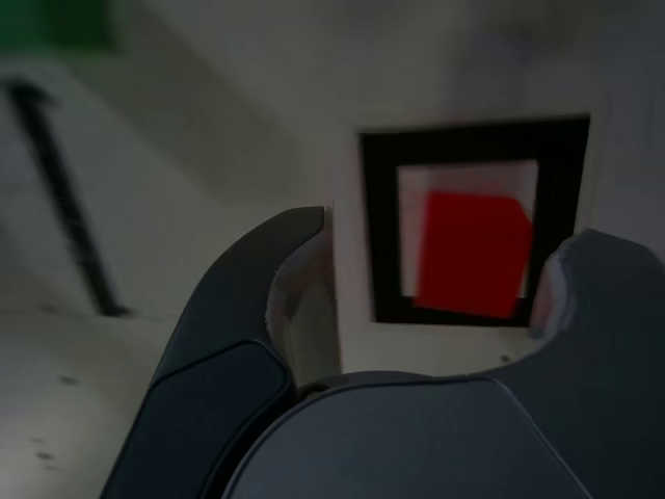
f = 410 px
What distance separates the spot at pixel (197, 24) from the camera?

18.3 cm.

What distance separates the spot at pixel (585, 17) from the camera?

15.3 cm.

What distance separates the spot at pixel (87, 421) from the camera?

33.4 cm.

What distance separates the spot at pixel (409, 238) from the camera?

20.5 cm.

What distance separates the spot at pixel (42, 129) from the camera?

22.4 cm.

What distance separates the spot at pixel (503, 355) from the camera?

22.3 cm.

